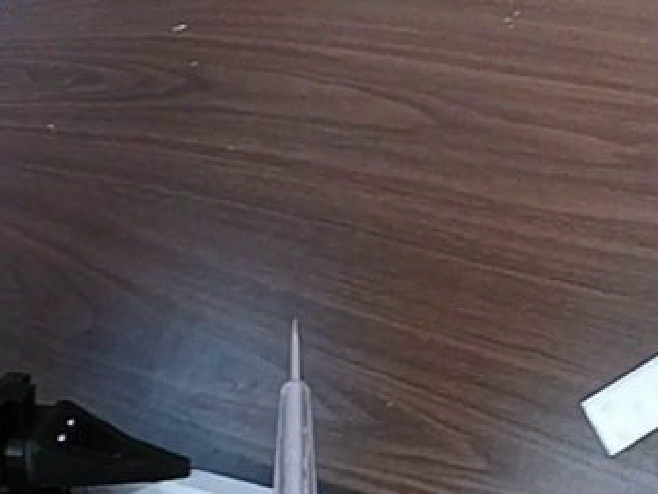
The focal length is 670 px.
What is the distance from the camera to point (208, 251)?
0.41 metres

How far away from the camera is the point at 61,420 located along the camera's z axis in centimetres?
30.0

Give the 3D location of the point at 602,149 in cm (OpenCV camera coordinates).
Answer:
(15.4, -5.5, 35.2)

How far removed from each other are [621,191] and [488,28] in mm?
153

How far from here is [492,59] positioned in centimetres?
40.8

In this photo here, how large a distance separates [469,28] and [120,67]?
29.5 centimetres

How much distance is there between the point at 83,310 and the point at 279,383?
0.16 meters

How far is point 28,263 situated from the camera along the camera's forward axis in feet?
1.51

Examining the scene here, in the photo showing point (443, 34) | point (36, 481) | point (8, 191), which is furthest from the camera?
point (8, 191)

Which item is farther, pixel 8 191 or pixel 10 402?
pixel 8 191

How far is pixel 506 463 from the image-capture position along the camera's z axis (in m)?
0.29

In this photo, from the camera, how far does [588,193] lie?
342mm

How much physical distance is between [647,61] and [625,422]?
223mm

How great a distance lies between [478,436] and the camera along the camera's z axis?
0.986 ft

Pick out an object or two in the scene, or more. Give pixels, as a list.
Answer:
- see-through screwdriver (292, 477)

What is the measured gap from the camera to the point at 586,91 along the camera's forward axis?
37.4 centimetres

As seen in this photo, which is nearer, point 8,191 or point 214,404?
point 214,404

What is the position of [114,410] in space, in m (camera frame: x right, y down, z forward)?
(-0.127, 0.097, 0.373)
